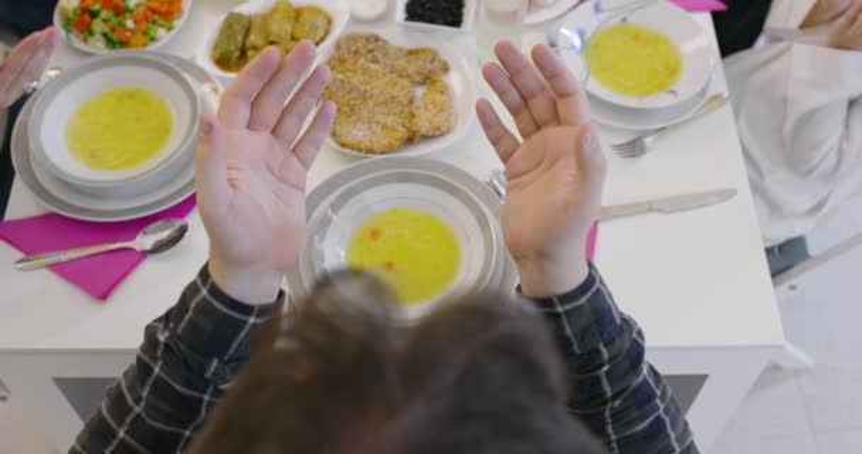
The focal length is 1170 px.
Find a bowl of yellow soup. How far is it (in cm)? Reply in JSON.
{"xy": [407, 231], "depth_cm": 138.9}
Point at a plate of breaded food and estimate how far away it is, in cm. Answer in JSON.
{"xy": [399, 94], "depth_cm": 150.9}
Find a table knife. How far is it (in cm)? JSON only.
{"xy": [668, 205], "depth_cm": 144.9}
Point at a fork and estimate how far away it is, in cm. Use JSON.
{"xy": [648, 136], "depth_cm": 149.8}
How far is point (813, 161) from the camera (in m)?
1.672
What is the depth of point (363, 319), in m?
0.910
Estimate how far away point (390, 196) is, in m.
1.412
